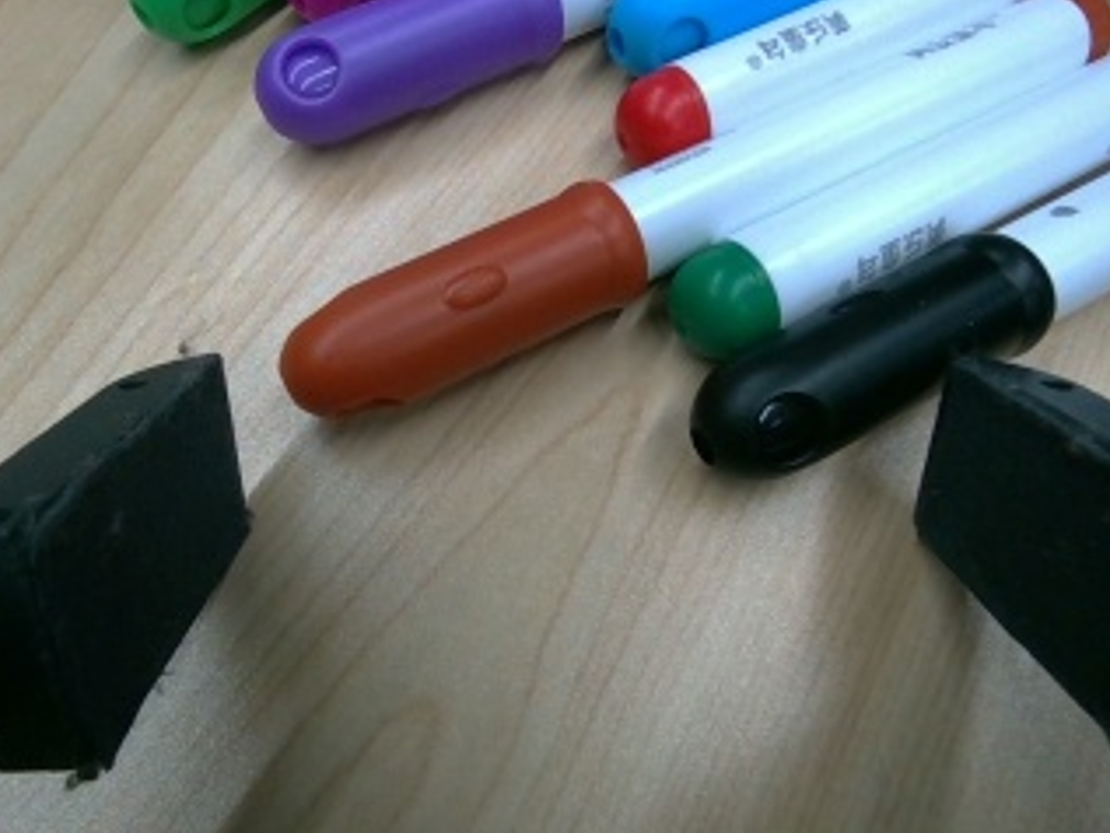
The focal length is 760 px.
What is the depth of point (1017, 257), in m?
0.093
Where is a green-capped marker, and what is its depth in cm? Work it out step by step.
Pixel: (723, 299)
Edge pixels: (674, 324), (768, 277)
Size in pixels = √((768 − 674)² + (324 − 277)²) = 105 px
Real size ≈ 1.3 cm
Depth = focal length × real size ÷ size in pixels = 760 × 1.3 ÷ 105 = 9.4 cm
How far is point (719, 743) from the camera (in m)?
0.087
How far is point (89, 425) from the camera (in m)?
0.066
